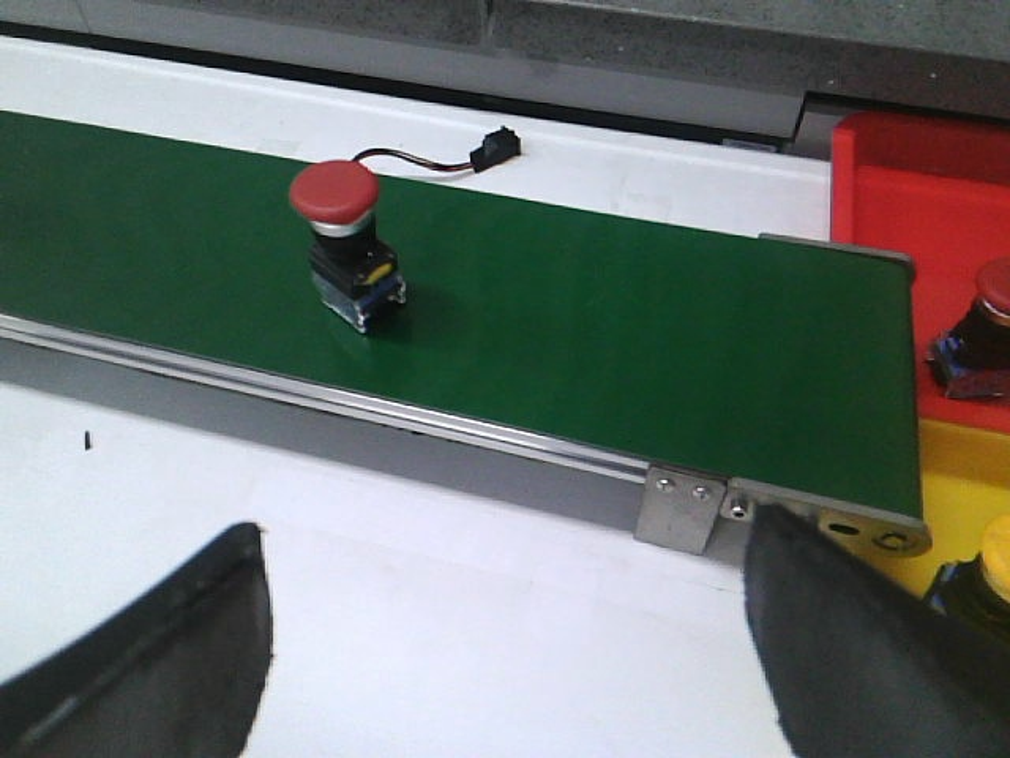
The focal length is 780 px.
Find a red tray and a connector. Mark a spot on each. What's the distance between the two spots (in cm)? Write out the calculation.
Red tray: at (920, 185), depth ≈ 53.5 cm
Connector: at (499, 146), depth ≈ 56.4 cm
Offset across the image ≈ 29.0 cm
Depth offset = 56.4 - 53.5 = 2.9 cm
Distance = √(offset across the image² + depth offset²) = √(29.0² + 2.9²) = 29.1 cm
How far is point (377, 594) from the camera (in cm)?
37.3
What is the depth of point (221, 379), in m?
0.381
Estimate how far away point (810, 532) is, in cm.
10.2
